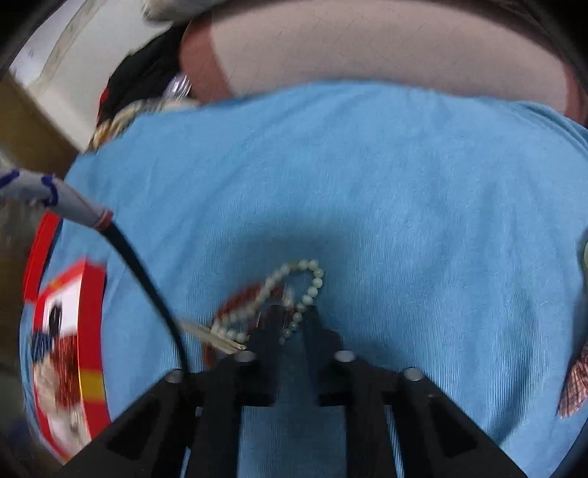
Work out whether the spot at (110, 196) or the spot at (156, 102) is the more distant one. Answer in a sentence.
Between the spot at (110, 196) and the spot at (156, 102), the more distant from the lens is the spot at (156, 102).

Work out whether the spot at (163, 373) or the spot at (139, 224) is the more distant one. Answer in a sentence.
Between the spot at (163, 373) and the spot at (139, 224), the more distant from the lens is the spot at (139, 224).

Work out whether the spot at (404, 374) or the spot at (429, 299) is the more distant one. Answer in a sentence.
Between the spot at (404, 374) and the spot at (429, 299), the more distant from the lens is the spot at (429, 299).

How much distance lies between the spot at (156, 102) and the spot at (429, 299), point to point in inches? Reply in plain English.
Straight-line distance, the spot at (156, 102) to the spot at (429, 299): 19.3 inches.

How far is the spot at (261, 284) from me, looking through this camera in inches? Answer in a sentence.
In camera coordinates, the spot at (261, 284) has a depth of 5.4 inches.

